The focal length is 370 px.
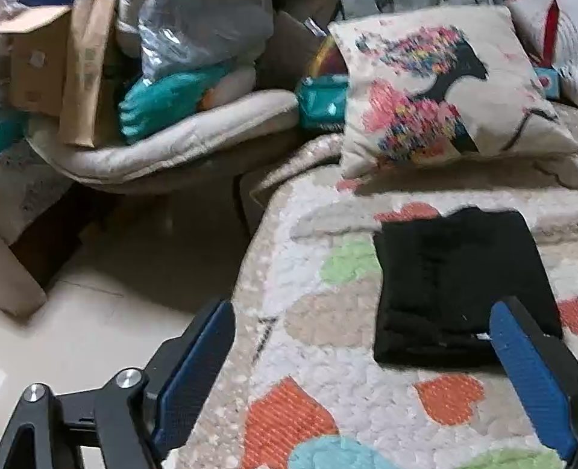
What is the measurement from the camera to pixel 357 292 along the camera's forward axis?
1.311 feet

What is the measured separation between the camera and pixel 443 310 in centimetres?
31.4

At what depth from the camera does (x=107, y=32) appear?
0.64 m

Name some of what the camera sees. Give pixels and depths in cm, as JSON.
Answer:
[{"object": "padded couch", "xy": [172, 149], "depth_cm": 63.7}]

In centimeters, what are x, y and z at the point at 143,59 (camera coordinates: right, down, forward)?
(-30.8, -33.6, 64.9)

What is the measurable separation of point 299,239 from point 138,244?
31.95 inches

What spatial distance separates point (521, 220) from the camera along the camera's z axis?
1.188 ft

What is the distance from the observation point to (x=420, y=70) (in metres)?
0.50

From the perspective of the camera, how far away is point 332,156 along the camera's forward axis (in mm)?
642

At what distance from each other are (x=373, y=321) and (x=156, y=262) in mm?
842

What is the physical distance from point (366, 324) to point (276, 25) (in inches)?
31.97

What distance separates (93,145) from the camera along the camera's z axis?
70.3 centimetres

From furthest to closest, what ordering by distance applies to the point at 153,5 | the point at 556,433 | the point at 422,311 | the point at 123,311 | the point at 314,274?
the point at 123,311, the point at 153,5, the point at 314,274, the point at 422,311, the point at 556,433

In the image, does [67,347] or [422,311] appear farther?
[67,347]

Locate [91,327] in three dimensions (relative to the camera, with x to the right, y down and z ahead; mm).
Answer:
(-532, 253, 869)

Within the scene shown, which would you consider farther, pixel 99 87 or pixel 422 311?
pixel 99 87

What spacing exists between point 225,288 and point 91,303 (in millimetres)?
411

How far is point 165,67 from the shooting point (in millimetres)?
641
